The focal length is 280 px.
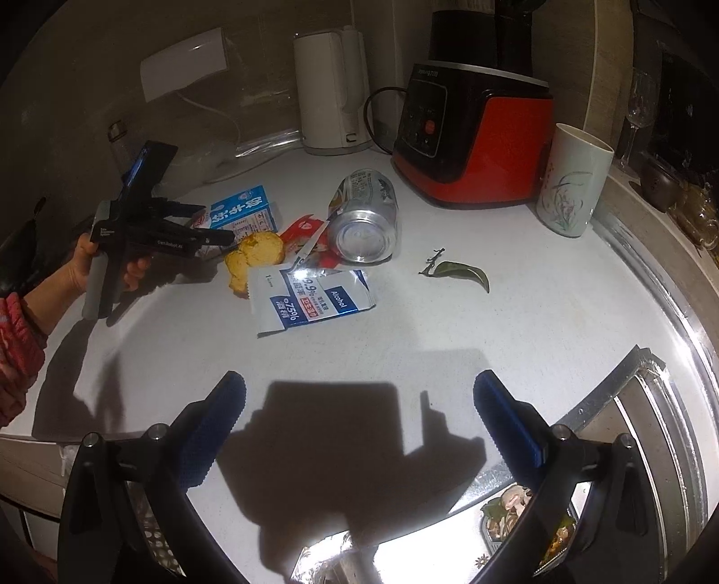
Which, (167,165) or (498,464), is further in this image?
(167,165)

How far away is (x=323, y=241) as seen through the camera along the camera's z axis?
300 mm

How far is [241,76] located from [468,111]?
48.7 cm

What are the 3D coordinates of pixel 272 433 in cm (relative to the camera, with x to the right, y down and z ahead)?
(-6.3, 10.0, 17.6)

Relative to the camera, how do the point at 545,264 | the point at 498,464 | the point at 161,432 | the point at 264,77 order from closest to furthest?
the point at 161,432, the point at 498,464, the point at 545,264, the point at 264,77

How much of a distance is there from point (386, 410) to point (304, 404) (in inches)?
2.37

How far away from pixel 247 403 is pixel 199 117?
59.1 cm

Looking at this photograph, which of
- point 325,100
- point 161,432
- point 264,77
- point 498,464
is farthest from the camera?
point 264,77

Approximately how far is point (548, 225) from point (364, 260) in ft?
0.86

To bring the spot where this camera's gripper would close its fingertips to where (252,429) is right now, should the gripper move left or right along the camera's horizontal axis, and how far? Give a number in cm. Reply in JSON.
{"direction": "left", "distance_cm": 8.0}

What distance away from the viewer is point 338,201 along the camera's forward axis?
11.34 inches

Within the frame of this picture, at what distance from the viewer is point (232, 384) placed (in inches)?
3.99

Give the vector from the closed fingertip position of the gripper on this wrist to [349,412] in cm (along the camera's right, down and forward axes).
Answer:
(-0.8, 4.7, 5.6)

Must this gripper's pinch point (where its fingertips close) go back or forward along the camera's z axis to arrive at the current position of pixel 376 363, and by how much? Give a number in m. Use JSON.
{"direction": "forward", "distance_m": 0.081}

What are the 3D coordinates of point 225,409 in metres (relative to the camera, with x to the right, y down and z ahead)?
(-0.051, 0.044, 0.091)

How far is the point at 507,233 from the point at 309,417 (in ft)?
0.98

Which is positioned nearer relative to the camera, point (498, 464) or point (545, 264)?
point (498, 464)

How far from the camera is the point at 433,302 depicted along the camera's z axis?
24.3 centimetres

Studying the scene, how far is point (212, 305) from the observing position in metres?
0.26

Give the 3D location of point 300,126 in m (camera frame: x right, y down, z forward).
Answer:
(-0.138, -0.398, 0.557)

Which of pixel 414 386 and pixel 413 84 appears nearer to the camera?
pixel 414 386

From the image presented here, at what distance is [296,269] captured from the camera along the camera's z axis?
0.26 meters

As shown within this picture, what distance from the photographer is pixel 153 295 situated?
27.9cm

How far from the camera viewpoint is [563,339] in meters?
0.20

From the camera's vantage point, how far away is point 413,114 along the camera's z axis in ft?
1.05

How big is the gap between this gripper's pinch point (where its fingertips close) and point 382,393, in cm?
7.5

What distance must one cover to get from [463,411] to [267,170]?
0.50 metres
